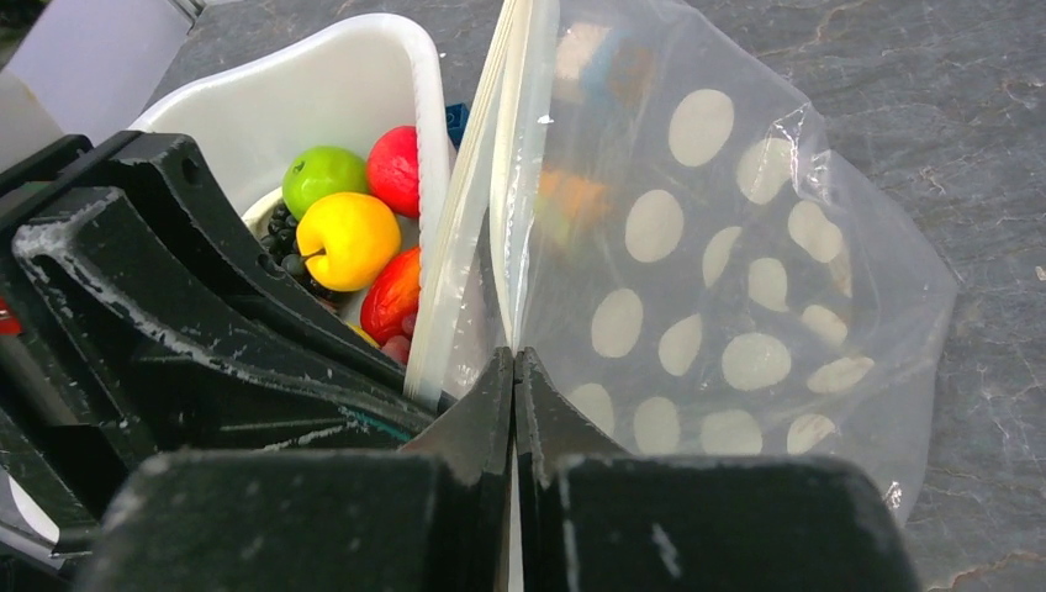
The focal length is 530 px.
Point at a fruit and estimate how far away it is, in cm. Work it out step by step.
Pixel: (347, 227)
Edges: (313, 277), (379, 200)
Apparent size = √((379 - 313)² + (277 - 200)²) = 101 px
Actual size ≈ 7.8 cm
Depth = focal length × actual size / apparent size = 530 × 7.8 / 101 = 40.9 cm
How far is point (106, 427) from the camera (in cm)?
12.2
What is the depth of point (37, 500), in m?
0.128
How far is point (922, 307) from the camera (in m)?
0.326
